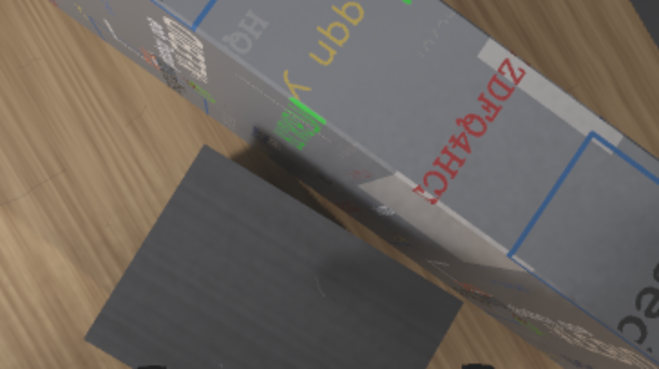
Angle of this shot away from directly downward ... 9°
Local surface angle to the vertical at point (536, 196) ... 90°
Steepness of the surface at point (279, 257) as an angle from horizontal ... 0°
